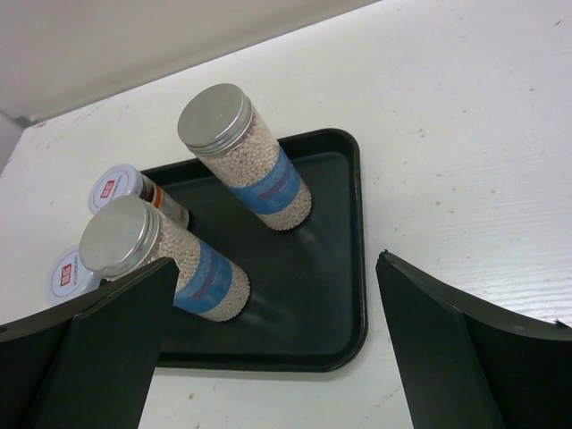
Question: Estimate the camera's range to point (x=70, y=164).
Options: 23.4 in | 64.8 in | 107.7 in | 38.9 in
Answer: 23.4 in

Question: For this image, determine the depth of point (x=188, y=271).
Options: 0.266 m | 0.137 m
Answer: 0.266 m

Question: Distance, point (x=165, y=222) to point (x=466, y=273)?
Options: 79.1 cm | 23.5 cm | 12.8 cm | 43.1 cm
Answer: 23.5 cm

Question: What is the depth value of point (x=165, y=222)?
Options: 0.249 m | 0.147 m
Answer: 0.249 m

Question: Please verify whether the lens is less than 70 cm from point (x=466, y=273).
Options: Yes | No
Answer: Yes

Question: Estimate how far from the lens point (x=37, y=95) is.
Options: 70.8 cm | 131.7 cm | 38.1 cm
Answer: 70.8 cm

